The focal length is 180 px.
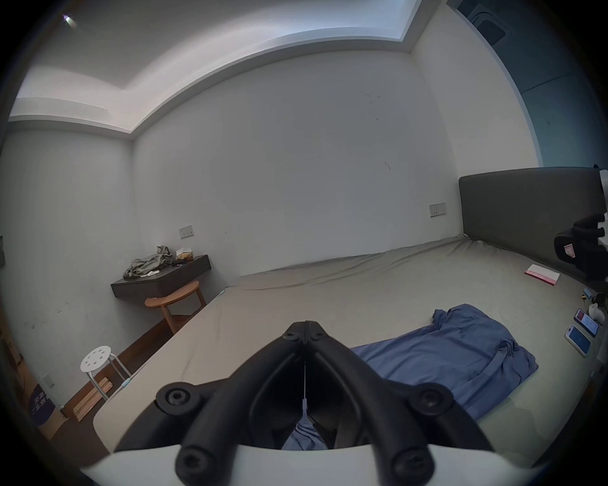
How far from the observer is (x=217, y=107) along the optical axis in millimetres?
1213

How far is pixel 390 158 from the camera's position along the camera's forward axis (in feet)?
3.883

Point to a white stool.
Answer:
(96, 357)

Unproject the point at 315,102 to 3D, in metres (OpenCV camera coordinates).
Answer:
(0.093, -1.102, 1.147)

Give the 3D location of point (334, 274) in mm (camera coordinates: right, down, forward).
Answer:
(189, 197, 1118)

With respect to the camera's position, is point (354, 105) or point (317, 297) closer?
point (317, 297)

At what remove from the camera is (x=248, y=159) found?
129.1 centimetres

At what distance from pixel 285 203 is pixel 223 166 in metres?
0.623

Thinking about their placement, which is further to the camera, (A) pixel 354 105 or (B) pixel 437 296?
(A) pixel 354 105

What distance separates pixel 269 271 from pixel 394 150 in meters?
1.377

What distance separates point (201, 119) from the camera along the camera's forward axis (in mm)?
1245

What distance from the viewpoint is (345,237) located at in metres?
1.337

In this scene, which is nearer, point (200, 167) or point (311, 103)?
point (311, 103)

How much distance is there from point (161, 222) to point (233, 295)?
1212 millimetres

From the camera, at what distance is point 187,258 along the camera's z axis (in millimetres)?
1311

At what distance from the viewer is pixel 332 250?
4.484ft

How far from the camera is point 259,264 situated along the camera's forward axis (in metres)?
1.457

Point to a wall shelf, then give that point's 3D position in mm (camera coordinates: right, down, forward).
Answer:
[159, 284], at (-954, 271, 936)

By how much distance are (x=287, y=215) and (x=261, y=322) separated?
2.725ft
